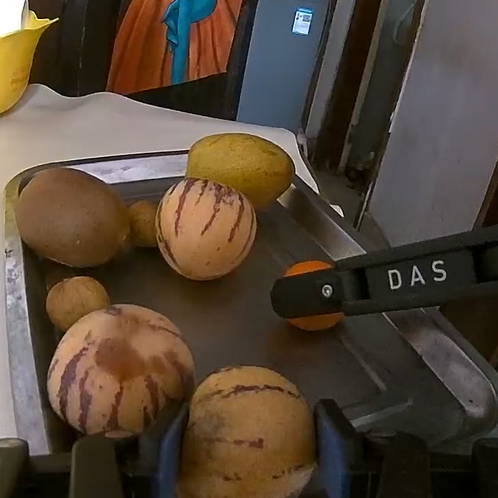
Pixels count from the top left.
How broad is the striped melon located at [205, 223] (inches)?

2.0 in

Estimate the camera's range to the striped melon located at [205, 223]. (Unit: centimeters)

24.3 cm

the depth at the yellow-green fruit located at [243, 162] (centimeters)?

30.0 cm

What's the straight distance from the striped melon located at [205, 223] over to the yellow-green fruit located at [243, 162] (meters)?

0.075 m

